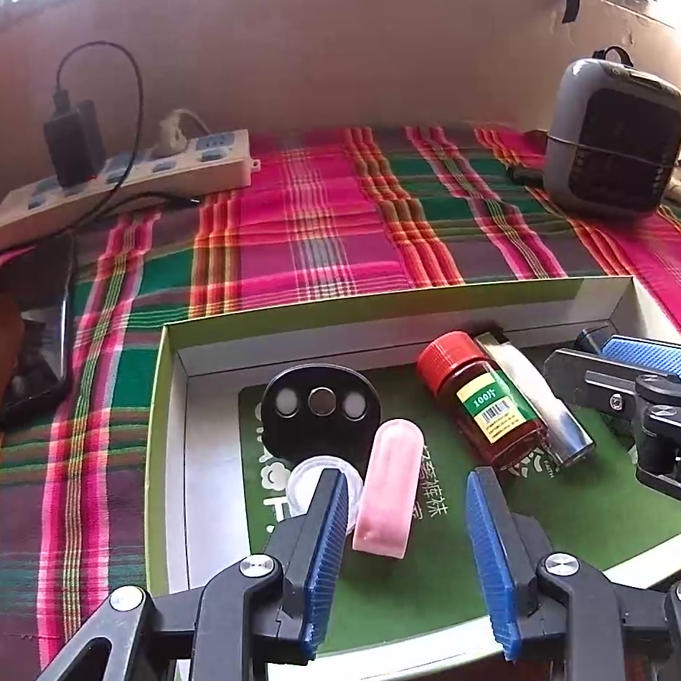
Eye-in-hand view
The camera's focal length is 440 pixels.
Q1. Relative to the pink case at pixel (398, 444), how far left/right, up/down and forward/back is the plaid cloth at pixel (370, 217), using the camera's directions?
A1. Left: 2.1 cm, up: 13.0 cm and forward: 14.2 cm.

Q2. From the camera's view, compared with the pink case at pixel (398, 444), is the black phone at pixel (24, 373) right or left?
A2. Left.

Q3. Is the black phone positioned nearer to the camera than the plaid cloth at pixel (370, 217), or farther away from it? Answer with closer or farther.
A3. Closer.

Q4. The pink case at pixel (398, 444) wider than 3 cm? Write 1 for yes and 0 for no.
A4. 0

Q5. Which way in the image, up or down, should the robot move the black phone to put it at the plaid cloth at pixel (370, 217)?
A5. Up.

